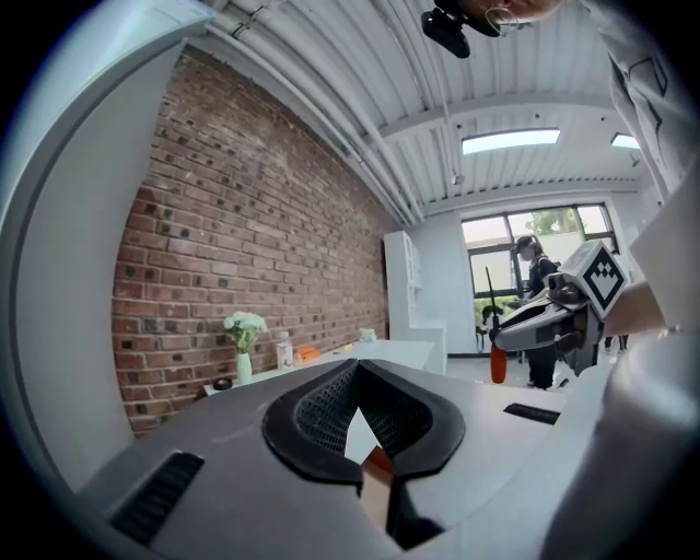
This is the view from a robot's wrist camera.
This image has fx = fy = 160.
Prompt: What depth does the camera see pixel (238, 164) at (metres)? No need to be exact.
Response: 0.65 m

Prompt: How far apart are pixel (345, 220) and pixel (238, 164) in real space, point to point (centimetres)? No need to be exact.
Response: 94 cm

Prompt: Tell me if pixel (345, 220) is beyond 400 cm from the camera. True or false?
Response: False

